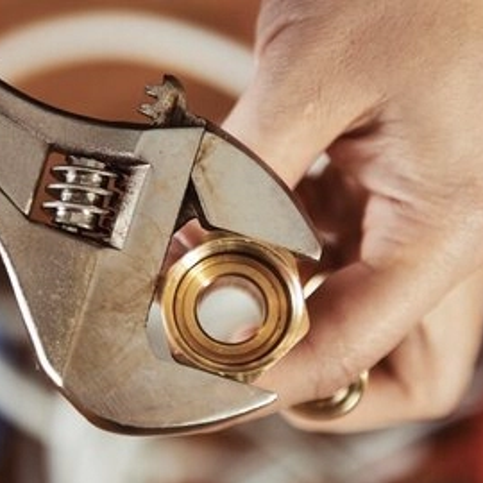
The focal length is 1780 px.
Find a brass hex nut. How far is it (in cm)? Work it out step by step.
Pixel: (242, 274)
Edge pixels: (163, 315), (303, 296)
Span in pixels = √((303 - 163)² + (315 - 296)²) = 141 px
Physical span ≈ 2.7 cm
Depth = focal length · physical span / span in pixels = 1780 · 2.7 / 141 = 34.1 cm
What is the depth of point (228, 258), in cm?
34.3
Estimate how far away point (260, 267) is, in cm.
34.3
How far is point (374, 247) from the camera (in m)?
0.40
